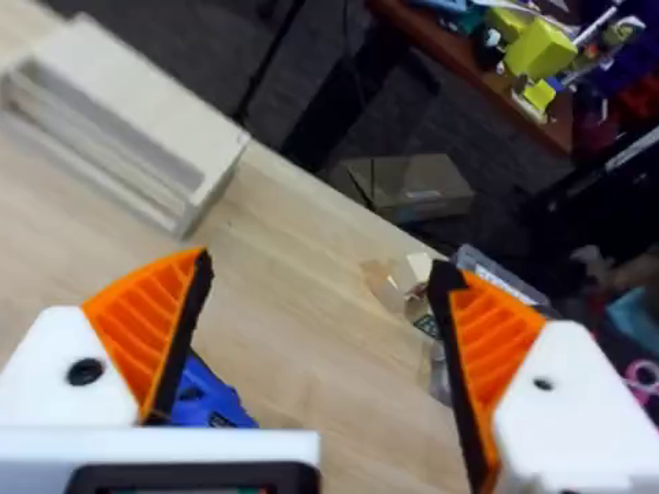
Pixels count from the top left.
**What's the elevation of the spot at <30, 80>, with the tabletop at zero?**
It's 4.2 centimeters up.

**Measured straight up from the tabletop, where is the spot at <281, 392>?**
Its height is 0.0 centimeters.

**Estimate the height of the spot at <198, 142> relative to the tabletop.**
It's 5.3 centimeters up.

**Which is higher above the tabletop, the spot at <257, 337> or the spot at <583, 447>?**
The spot at <583, 447> is higher.

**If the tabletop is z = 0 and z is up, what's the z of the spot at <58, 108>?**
Its height is 4.5 centimeters.

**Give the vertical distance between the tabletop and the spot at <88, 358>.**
It's 22.2 centimeters up.

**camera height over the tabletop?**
It's 37.1 centimeters up.

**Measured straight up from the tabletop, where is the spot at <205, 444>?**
It's 26.1 centimeters up.

